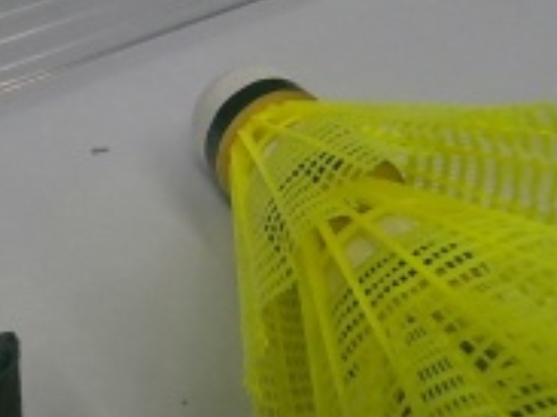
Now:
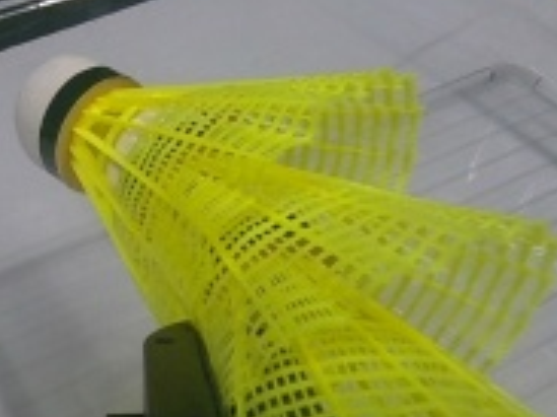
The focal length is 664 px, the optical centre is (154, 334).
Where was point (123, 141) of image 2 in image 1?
moved
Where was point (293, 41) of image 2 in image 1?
out of view
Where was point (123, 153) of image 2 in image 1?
moved
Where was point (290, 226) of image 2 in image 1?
moved
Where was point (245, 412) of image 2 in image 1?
moved
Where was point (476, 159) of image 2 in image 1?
out of view
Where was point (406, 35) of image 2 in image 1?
out of view
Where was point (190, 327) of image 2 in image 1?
moved
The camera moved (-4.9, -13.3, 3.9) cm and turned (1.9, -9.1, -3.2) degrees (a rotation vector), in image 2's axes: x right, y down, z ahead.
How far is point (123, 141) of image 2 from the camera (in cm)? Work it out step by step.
In image 1: it moved, so can't triangulate
Depth by eye ≈ 13.1 cm
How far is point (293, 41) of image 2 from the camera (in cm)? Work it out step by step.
In image 1: out of view, so can't triangulate
Depth by eye ≈ 27.2 cm
